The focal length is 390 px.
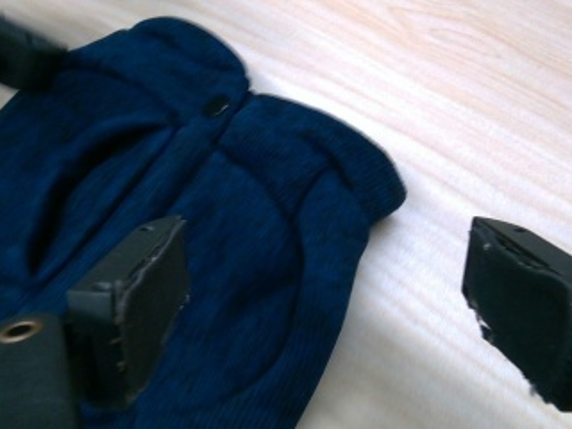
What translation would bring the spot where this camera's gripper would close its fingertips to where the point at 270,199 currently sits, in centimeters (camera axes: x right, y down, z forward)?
(-1.6, -1.2, 3.3)

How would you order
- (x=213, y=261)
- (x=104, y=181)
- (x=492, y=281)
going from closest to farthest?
(x=492, y=281)
(x=213, y=261)
(x=104, y=181)

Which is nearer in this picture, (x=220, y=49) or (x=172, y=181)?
(x=172, y=181)

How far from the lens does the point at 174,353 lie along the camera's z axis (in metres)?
0.124

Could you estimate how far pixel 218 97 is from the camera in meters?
0.167

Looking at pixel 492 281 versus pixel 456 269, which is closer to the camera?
pixel 492 281

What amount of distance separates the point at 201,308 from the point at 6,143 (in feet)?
0.414

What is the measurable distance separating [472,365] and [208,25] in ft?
0.692

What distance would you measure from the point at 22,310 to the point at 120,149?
7.3 cm

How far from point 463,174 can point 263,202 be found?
0.091 meters

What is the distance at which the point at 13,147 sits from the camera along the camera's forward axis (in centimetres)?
17.4

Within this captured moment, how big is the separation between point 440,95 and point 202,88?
0.367 feet

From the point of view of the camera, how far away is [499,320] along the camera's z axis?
82 mm

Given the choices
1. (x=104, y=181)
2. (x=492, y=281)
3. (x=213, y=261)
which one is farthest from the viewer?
(x=104, y=181)

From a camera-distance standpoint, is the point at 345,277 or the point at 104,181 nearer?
the point at 345,277

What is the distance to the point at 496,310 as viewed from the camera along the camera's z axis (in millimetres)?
83

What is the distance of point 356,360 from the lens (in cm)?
14.5

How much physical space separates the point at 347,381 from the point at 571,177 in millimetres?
128

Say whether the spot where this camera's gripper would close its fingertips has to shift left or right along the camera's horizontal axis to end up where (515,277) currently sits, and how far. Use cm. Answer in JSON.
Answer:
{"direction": "right", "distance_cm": 3.5}

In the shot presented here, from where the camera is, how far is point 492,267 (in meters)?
0.083

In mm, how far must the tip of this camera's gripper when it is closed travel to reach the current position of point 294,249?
30

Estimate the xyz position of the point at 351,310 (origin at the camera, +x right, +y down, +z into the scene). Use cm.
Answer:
(2.6, 3.8, 15.2)

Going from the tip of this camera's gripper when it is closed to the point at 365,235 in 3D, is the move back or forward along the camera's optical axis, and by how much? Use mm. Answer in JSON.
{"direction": "forward", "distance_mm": 32}

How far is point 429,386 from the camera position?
0.457 feet

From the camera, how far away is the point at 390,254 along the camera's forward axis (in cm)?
15.9

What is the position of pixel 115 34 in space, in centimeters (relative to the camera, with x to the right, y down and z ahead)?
(-8.1, -8.5, 18.4)

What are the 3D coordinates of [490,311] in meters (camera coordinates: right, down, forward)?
(0.045, 0.022, 0.085)
